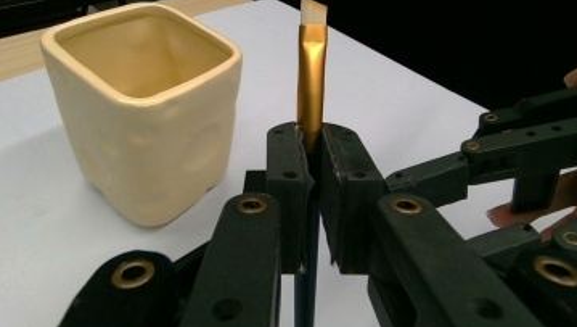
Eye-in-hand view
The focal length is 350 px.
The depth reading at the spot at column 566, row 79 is 163 mm.
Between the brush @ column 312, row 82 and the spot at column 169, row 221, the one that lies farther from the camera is the spot at column 169, row 221.
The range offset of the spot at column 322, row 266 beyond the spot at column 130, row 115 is 85 mm.
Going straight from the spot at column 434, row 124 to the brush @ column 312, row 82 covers 325 mm.
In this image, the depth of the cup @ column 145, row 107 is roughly 154 mm.
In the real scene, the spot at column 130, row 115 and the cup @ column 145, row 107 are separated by 8 mm, point to point.
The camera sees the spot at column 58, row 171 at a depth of 247 mm.
